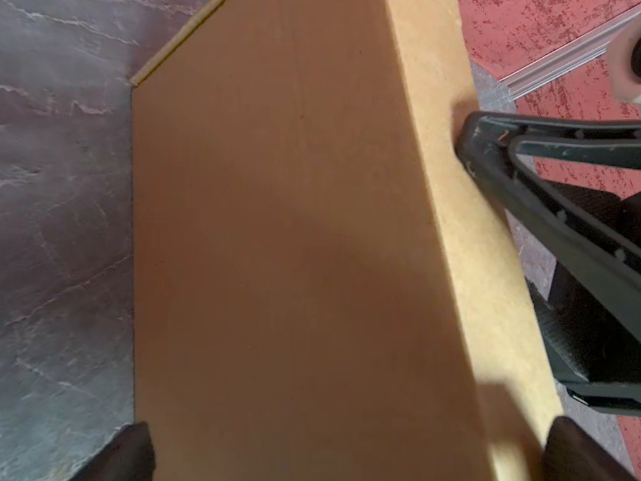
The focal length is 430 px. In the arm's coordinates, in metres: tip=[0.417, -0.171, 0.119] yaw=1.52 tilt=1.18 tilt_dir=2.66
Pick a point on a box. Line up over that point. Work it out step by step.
Box: at (345, 386)
Spot straight below the gripper: (126, 459)
Offset right in the picture ≈ 0.006 m
Offset up in the picture ≈ 0.012 m
Picture right, in the arm's axes = (cos(yaw), sin(yaw)) = (cos(1.52), sin(1.52)) = (0.051, 0.999)
Picture up, in the arm's axes = (-sin(yaw), cos(yaw)) = (-0.999, 0.051)
Move = offset right × picture right + offset up × picture up = 0.006 × (0.051, 0.999) + 0.012 × (-0.999, 0.051) = (-0.012, 0.007) m
Goal = tip + move = (0.417, -0.171) + (-0.012, 0.007) = (0.405, -0.164) m
Distance to move = √((-0.012)² + 0.007²) = 0.014 m
Lined up before the move (within 0.02 m)? 0.014 < 0.02, so yes
